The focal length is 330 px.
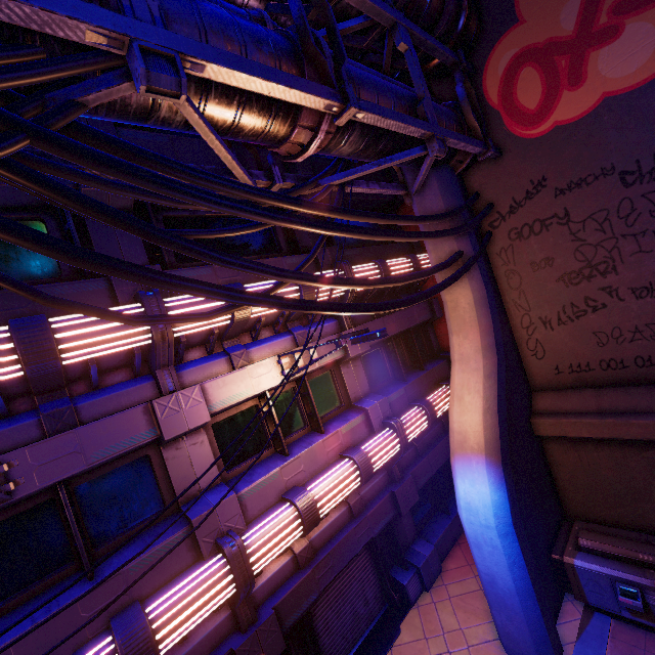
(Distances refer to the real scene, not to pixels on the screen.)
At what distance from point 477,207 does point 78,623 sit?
11.7 meters

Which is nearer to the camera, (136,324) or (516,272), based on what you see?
(136,324)

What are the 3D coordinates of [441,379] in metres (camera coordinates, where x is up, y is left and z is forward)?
(-1.90, -4.19, 12.02)

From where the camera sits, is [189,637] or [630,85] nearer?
[189,637]

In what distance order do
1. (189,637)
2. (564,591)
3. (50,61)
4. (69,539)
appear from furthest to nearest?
(564,591)
(189,637)
(69,539)
(50,61)

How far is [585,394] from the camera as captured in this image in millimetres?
8203

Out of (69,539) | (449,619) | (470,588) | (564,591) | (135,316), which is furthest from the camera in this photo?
(470,588)

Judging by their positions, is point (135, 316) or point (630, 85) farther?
point (630, 85)

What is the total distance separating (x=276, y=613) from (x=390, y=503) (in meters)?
3.88

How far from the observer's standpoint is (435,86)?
9102 millimetres

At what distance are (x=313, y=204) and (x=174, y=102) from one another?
6.78 ft

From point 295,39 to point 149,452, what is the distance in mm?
7117

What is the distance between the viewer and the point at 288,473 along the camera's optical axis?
24.1 feet

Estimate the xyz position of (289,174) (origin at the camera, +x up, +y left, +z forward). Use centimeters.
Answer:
(286, 72, 612)

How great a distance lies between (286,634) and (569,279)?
33.0 feet

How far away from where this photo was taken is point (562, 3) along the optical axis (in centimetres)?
694

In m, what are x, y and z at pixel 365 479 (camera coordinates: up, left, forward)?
(-3.70, -0.93, 7.97)

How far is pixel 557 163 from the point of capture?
25.0ft

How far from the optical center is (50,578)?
16.6 feet

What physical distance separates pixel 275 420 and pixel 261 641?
402 cm

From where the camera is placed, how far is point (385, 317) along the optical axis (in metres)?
10.7

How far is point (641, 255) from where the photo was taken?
7000 mm

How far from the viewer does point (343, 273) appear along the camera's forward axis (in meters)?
9.03
